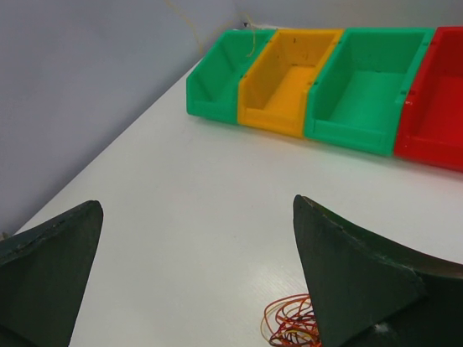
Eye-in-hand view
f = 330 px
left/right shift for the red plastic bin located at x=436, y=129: Right: 0.30 m
